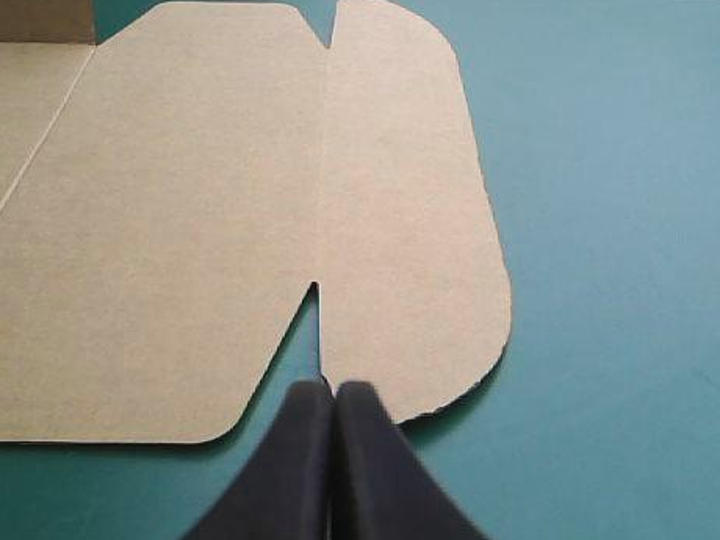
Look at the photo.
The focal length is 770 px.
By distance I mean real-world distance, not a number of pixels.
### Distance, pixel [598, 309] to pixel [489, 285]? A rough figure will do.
5 centimetres.

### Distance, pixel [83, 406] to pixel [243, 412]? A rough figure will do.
7 centimetres.

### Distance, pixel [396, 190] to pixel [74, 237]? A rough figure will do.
18 centimetres.

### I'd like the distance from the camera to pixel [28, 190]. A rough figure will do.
43 centimetres.

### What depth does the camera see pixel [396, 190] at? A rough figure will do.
46 centimetres.

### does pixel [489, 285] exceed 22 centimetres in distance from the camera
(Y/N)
Y.

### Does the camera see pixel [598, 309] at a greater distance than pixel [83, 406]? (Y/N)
Y.

